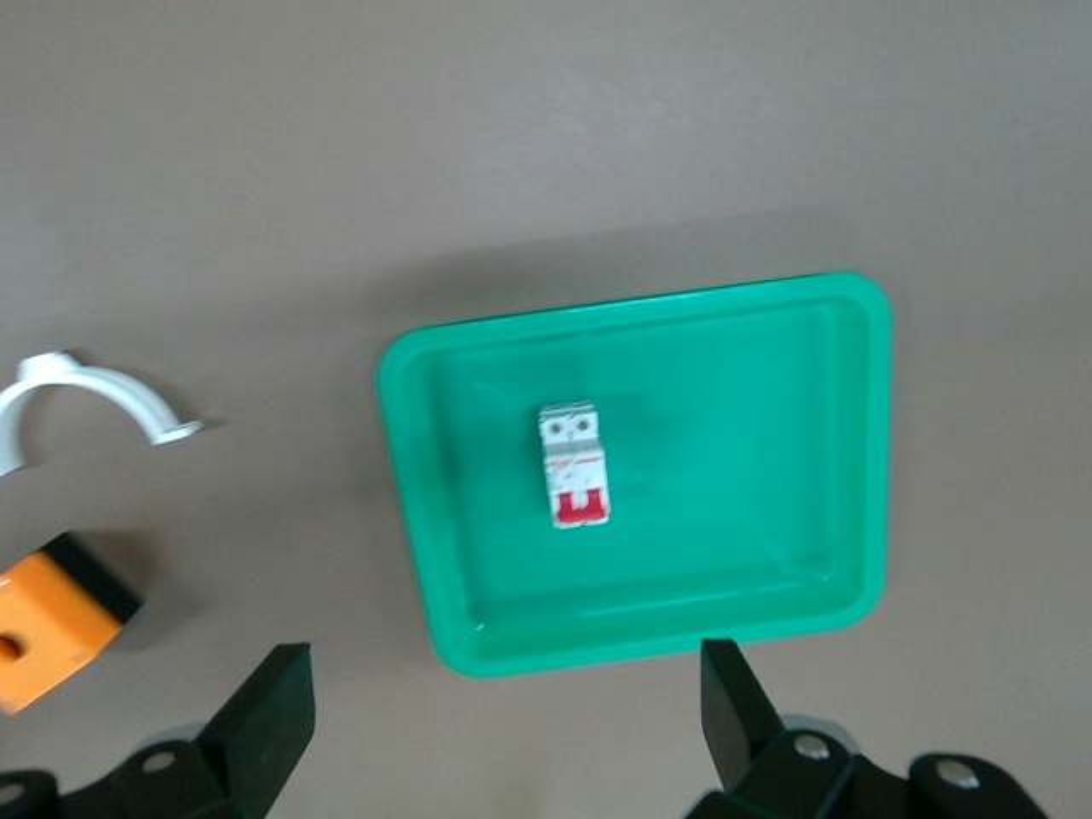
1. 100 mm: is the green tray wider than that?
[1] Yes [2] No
1
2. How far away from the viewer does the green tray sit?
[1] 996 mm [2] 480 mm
2
